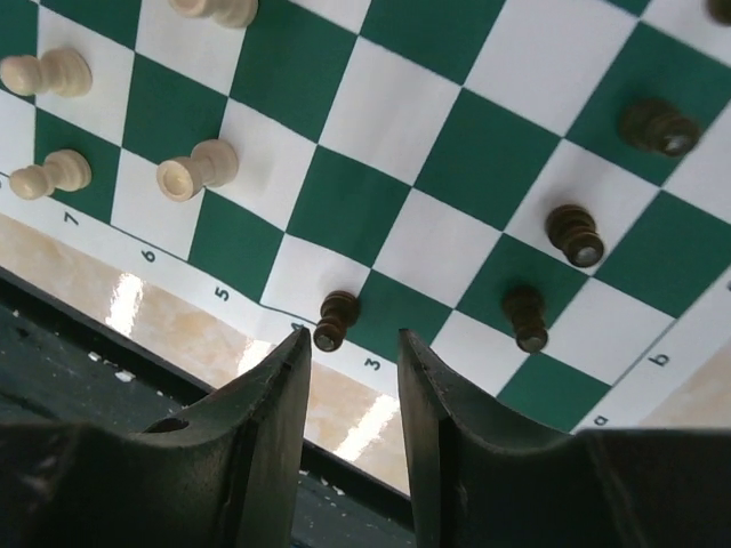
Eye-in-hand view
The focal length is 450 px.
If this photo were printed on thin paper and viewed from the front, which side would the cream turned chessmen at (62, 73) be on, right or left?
Left
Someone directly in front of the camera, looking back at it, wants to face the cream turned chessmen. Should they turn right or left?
Right
